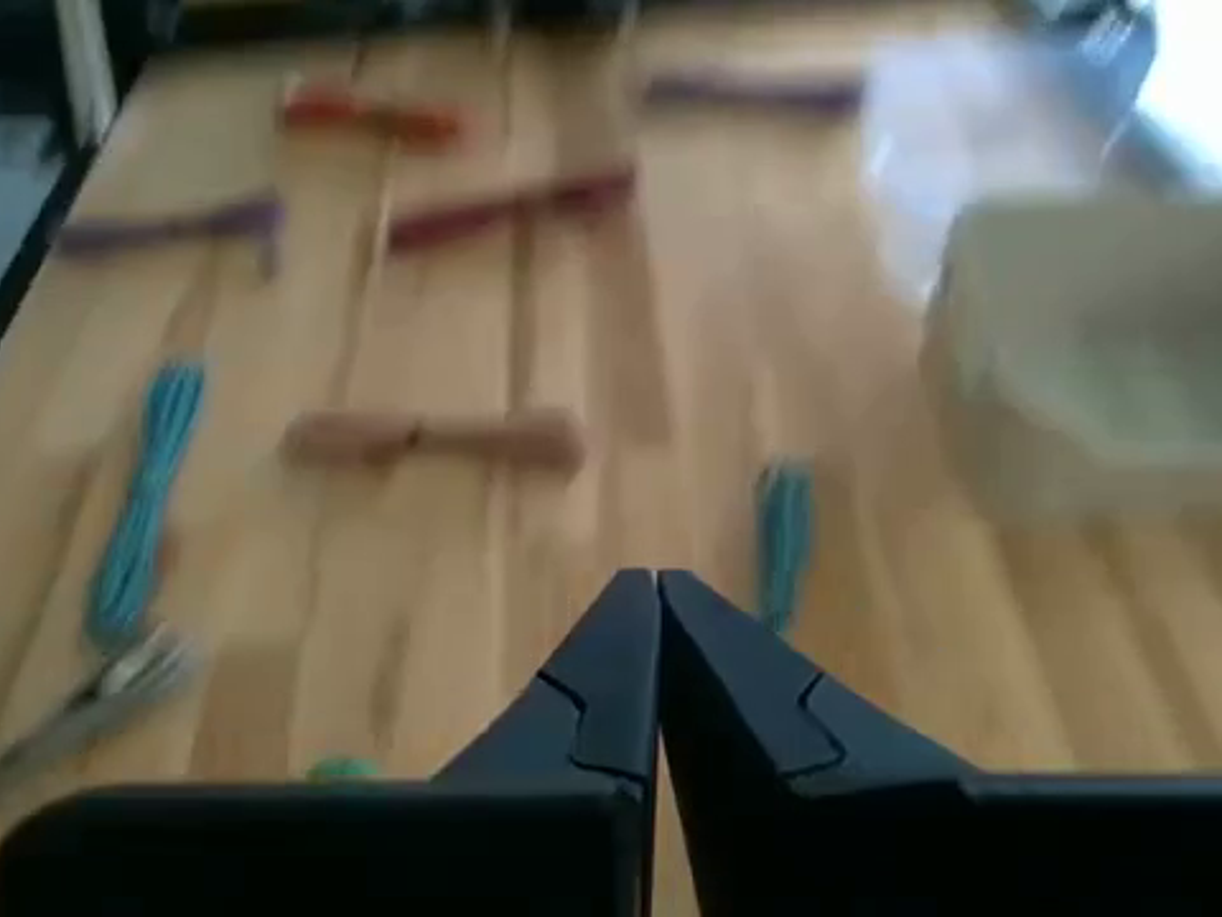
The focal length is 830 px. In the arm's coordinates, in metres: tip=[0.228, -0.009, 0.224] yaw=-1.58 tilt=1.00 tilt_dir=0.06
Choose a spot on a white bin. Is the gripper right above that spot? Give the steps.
White bin: at (1157, 345)
Where the gripper would land: (679, 897)
Error right in the image ~ 0.265 m
Error up in the image ~ 0.253 m
Image right, in the arm's axes = (cos(yaw), sin(yaw)) = (cos(-1.58), sin(-1.58)) = (-0.009, -1.000)
Image up, in the arm's axes = (-sin(yaw), cos(yaw)) = (1.000, -0.009)
Move = error right * image right + error up * image up = 0.265 * (-0.009, -1.000) + 0.253 * (1.000, -0.009) = (0.251, -0.267) m
Target = tip + move = (0.228, -0.009) + (0.251, -0.267) = (0.479, -0.276) m
Distance to move = sqrt(0.251**2 + (-0.267)**2) = 0.366 m
Lined up (within 0.02 m)? 0.366 >= 0.02, so no
